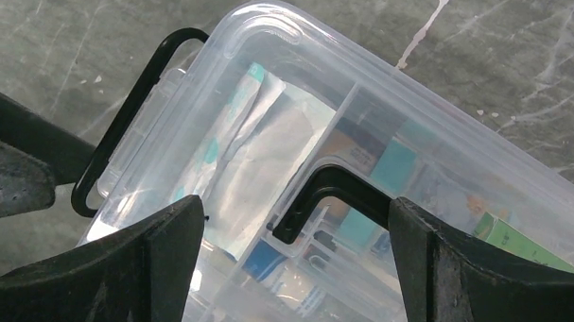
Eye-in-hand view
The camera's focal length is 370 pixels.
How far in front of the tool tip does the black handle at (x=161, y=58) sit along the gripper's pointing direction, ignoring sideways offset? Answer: 16.6 centimetres
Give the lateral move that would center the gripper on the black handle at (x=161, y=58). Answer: 11.5 centimetres left
